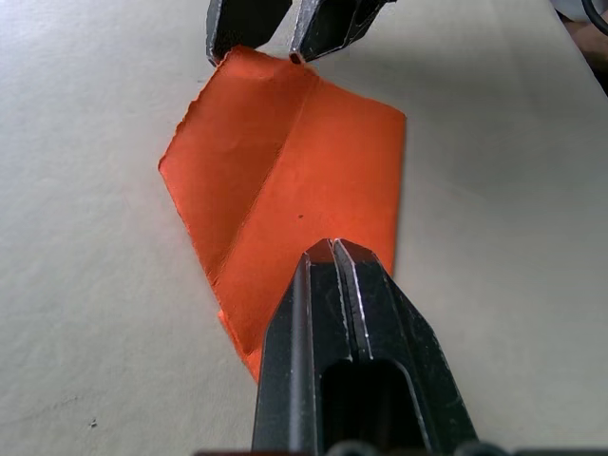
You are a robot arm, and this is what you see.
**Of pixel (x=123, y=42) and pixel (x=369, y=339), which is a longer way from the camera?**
pixel (x=123, y=42)

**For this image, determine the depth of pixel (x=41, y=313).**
around 3.4 inches

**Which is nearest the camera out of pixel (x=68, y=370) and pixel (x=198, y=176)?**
pixel (x=68, y=370)

